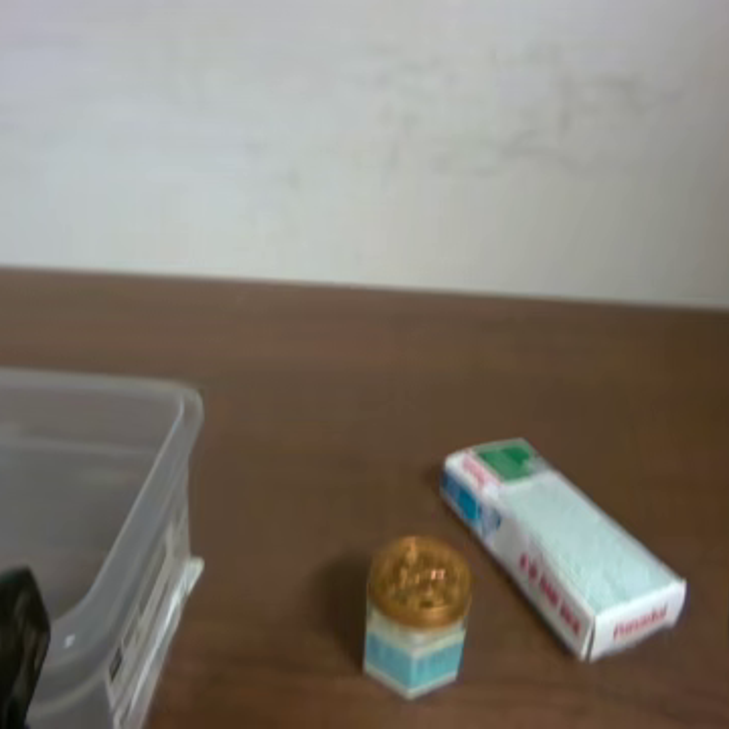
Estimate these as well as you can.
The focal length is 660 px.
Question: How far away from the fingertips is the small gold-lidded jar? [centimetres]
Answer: 16.3 cm

